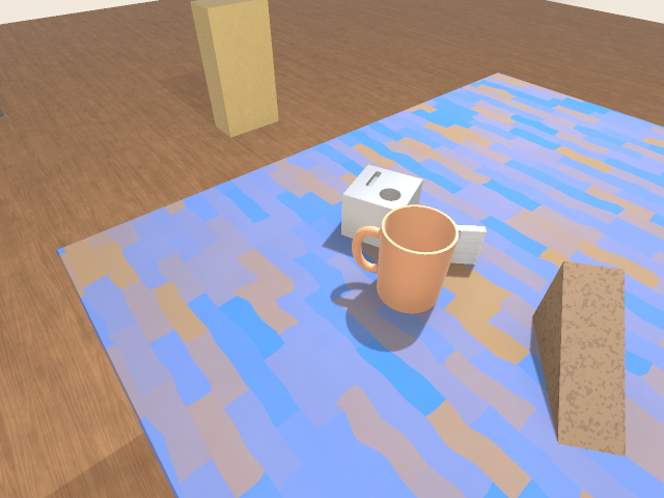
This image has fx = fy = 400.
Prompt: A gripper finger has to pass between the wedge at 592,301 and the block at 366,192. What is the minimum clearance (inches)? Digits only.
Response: 6

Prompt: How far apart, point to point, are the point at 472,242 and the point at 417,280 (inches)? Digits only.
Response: 4

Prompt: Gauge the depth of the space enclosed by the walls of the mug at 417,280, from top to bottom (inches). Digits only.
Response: 3

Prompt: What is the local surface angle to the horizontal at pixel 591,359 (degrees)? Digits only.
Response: 32

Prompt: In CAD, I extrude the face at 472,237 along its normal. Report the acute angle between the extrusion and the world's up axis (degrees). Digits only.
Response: 90

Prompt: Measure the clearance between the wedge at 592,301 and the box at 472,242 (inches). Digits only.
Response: 3

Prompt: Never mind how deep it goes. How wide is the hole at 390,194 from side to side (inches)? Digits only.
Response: 1

